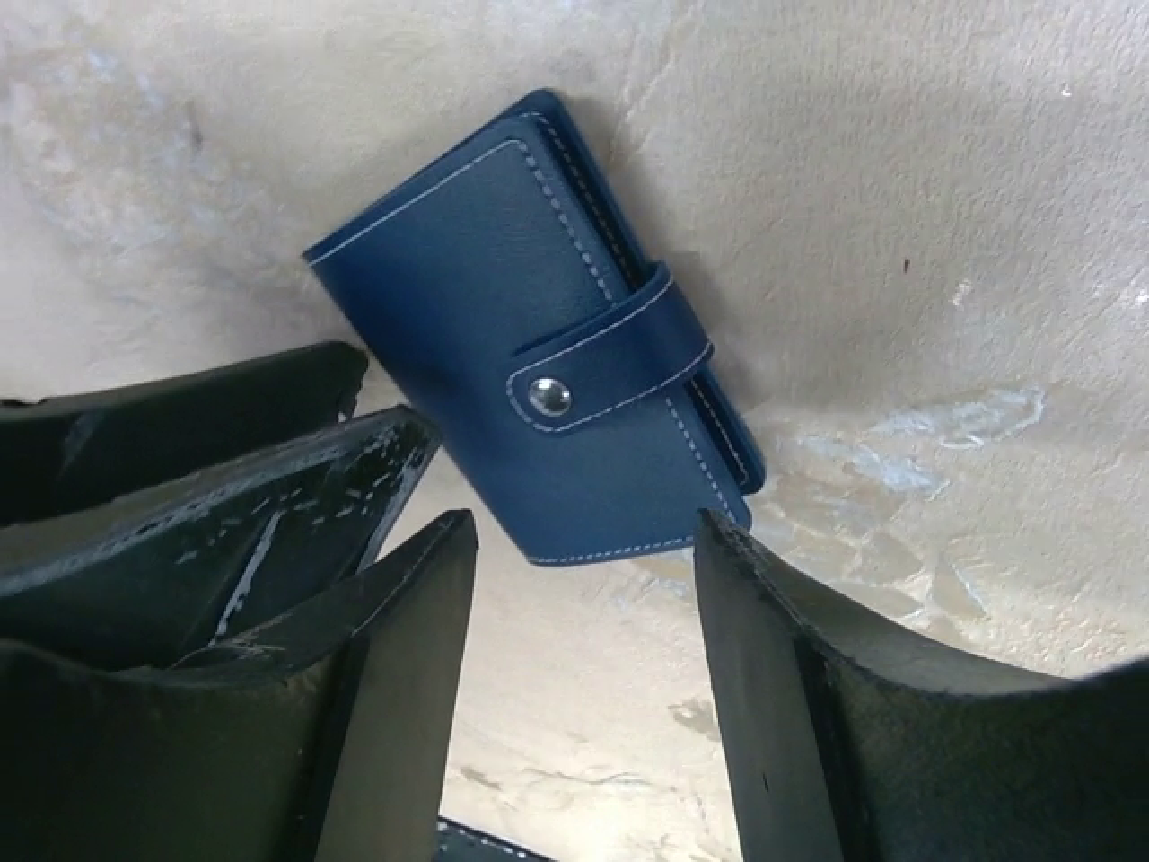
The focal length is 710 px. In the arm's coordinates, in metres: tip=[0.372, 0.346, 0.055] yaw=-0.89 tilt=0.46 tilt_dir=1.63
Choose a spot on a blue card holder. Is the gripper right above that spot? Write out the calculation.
Blue card holder: at (496, 282)
Where the gripper would land: (616, 470)
Error right in the picture: about -0.025 m
Error up in the picture: about 0.044 m
Picture right, in the arm's axes = (cos(yaw), sin(yaw)) = (cos(-0.89), sin(-0.89)) = (0.629, -0.777)
Picture up, in the arm's axes = (-sin(yaw), cos(yaw)) = (0.777, 0.629)
Move = error right * picture right + error up * picture up = -0.025 * (0.629, -0.777) + 0.044 * (0.777, 0.629) = (0.018, 0.047) m
Target = tip + move = (0.372, 0.346) + (0.018, 0.047) = (0.390, 0.393) m
Distance to move = sqrt(0.018^2 + 0.047^2) = 0.050 m
Lined up (within 0.02 m)? 0.050 >= 0.02, so no
